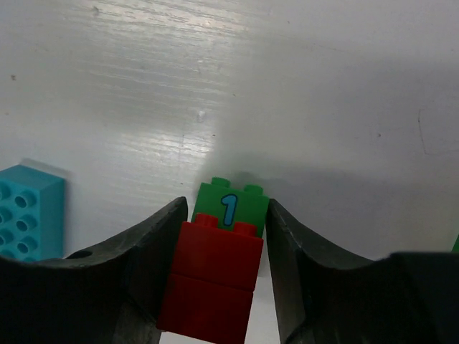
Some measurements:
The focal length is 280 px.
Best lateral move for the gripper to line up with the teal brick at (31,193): left.
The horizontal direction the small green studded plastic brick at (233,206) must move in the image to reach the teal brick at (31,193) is left.
